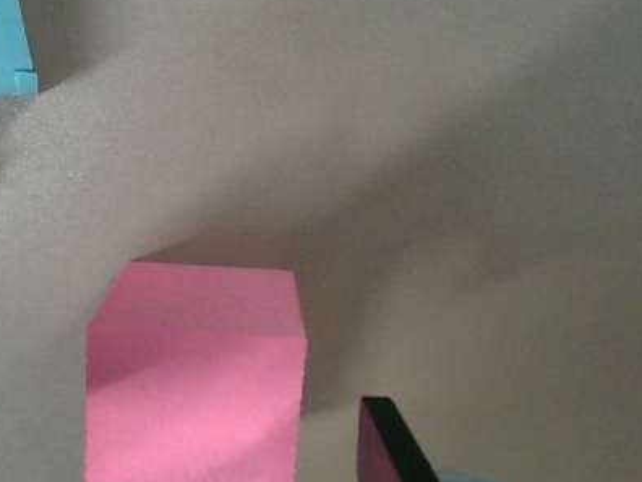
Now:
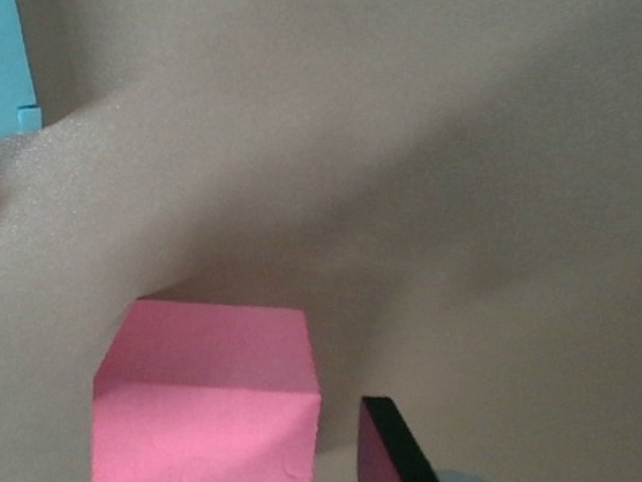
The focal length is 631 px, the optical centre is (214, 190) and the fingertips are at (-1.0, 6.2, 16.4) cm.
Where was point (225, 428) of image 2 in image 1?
[214, 374]
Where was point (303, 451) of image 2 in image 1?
[291, 395]
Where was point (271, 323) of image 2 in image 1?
[262, 283]
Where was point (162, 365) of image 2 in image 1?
[155, 316]
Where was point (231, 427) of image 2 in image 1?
[220, 373]
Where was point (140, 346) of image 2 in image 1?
[133, 301]
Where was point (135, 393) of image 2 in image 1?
[127, 341]
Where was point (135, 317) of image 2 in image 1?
[129, 276]
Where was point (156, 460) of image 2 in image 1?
[148, 404]
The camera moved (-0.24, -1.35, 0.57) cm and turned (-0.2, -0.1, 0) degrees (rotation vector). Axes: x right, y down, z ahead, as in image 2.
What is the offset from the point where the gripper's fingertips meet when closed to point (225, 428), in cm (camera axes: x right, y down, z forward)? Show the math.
In image 1: (214, 374)
Lens distortion: small
Corrected for the turn = (214, 374) rotated by (0.2, 0.1, 0) degrees = (215, 372)
Disparity in y = 372 - 428 = -56 px
Pixels from centre = 372 - 190 = 182 px
Depth = (focal length · move down - pixels from centre · move ahead) / disparity = (631 · (-1.35) - 182 · 0.57) / (-56) = (-851.85 - 103.74) / (-56) = -955.59 / (-56) = 17.1 cm
Right of the camera = (x - centre x) · depth / focal length = (225 - 214) · 17.1 / 631 = 0.3 cm
Down from the camera = (y - centre y) · depth / focal length = (428 - 190) · 17.1 / 631 = 6.4 cm
Offset = (right, down, depth) - fingertips = (0.3, 6.4, 17.1) - (-1.0, 6.2, 16.4) = (1.3, 0.2, 0.7) cm
If I closed now, would that point be between the fingertips? maybe
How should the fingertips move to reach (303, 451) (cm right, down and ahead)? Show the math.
In image 1: (291, 395)
Lens distortion: small
Corrected for the turn = (291, 395) rotated by (0.2, 0.1, 0) degrees = (292, 393)
Disparity in y = 393 - 451 = -58 px
Pixels from centre = 393 - 190 = 203 px
Depth = (focal length · move down - pixels from centre · move ahead) / disparity = (631 · (-1.35) - 203 · 0.57) / (-58) = (-851.85 - 115.71) / (-58) = -967.56 / (-58) = 16.7 cm
Right of the camera = (x - centre x) · depth / focal length = (303 - 214) · 16.7 / 631 = 2.4 cm
Down from the camera = (y - centre y) · depth / focal length = (451 - 190) · 16.7 / 631 = 6.9 cm
Offset = (right, down, depth) - fingertips = (2.4, 6.9, 16.7) - (-1.0, 6.2, 16.4) = (3.4, 0.7, 0.3) cm
If I closed now, would that point be between the fingertips? maybe
